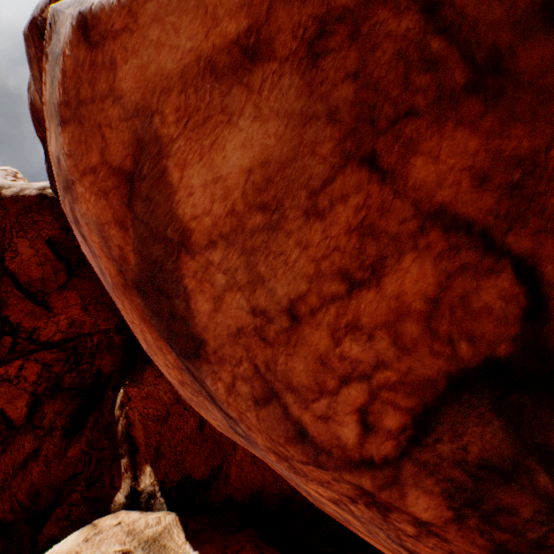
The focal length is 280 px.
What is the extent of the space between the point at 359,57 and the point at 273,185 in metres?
1.14

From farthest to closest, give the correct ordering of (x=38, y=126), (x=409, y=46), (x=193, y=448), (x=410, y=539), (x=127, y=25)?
1. (x=38, y=126)
2. (x=193, y=448)
3. (x=127, y=25)
4. (x=410, y=539)
5. (x=409, y=46)

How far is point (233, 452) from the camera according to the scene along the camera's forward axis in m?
8.91

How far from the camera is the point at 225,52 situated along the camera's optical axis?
247 centimetres

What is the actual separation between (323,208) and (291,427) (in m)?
1.84

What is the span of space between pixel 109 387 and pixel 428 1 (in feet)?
46.7

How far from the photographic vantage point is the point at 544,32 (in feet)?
5.00

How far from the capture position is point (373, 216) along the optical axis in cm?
207

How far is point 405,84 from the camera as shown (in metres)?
1.94

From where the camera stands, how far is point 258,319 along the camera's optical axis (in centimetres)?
257

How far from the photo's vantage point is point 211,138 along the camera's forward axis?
103 inches

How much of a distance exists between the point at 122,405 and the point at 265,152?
1031cm

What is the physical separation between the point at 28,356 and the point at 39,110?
9.30 meters

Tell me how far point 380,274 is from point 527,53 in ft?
4.82

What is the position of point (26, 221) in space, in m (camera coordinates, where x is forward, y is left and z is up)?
(12.24, 10.86, 2.42)

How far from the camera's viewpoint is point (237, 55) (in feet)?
8.03

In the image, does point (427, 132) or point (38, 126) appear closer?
point (427, 132)

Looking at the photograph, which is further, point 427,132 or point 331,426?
point 331,426

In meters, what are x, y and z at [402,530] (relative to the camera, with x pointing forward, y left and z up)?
(2.33, -1.02, -2.07)

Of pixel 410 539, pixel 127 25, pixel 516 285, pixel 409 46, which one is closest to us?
pixel 516 285

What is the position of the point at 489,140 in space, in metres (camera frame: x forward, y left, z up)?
(1.72, -1.29, 0.84)

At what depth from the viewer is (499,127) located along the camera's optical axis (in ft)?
5.54
